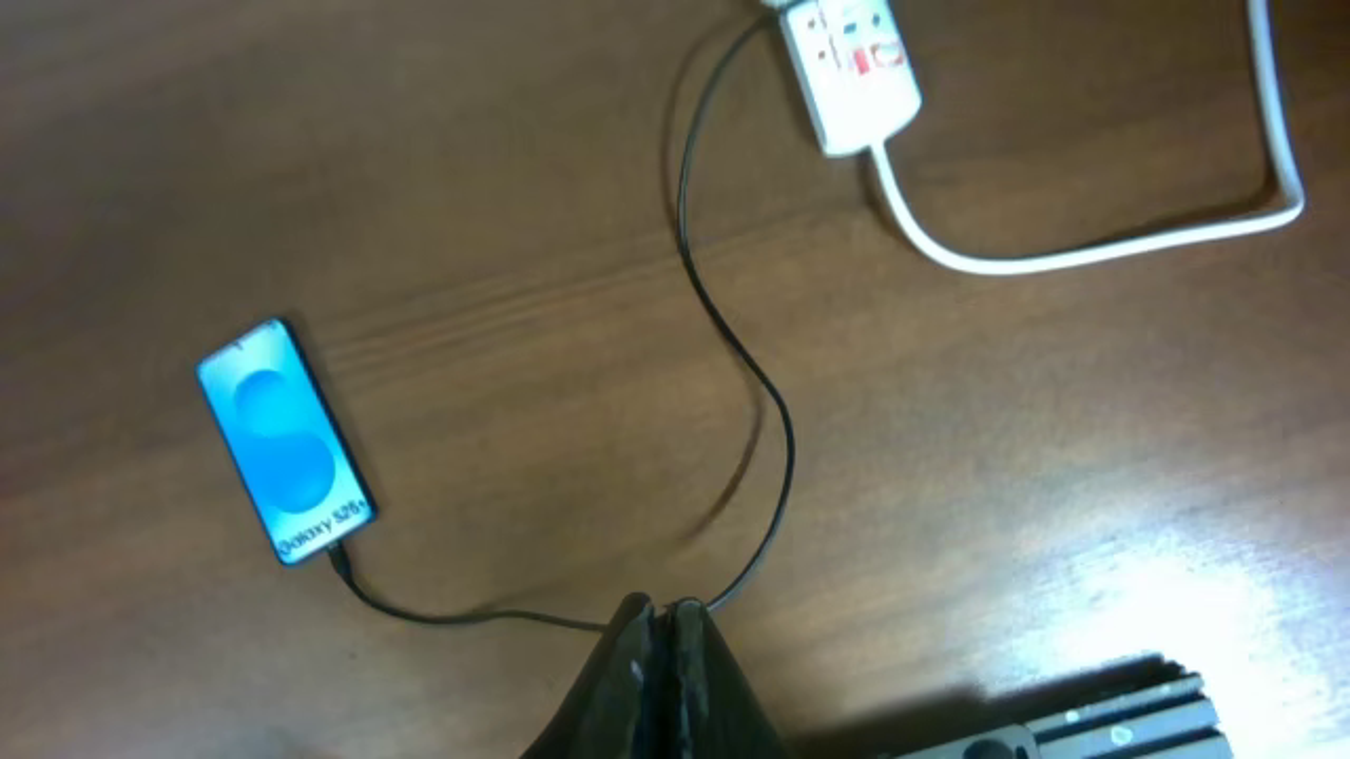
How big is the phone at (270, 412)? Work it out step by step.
Real size ≈ 15.8 cm
Opposite edges: (237, 339), (330, 542)
Size in pixels = sqrt((330 - 237)^2 + (542 - 339)^2) = 223 px
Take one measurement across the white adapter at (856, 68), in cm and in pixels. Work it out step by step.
Real size ≈ 6.8 cm
Opposite edges: (803, 86), (905, 53)
Size in pixels = sqrt((905 - 803)^2 + (86 - 53)^2) = 107 px
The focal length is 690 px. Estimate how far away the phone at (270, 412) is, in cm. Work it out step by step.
Distance = focal length * real size / size in pixels = 690 * 15.8 / 223 = 48.9 cm
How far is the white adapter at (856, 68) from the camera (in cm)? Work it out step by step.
Distance = focal length * real size / size in pixels = 690 * 6.8 / 107 = 43.9 cm
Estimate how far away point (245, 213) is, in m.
0.494
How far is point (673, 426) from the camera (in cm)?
44.4
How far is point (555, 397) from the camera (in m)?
0.454
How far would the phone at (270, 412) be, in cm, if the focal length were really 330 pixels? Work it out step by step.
Distance = focal length * real size / size in pixels = 330 * 15.8 / 223 = 23.4 cm
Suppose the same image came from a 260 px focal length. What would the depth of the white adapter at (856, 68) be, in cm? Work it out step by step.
Distance = focal length * real size / size in pixels = 260 * 6.8 / 107 = 16.5 cm
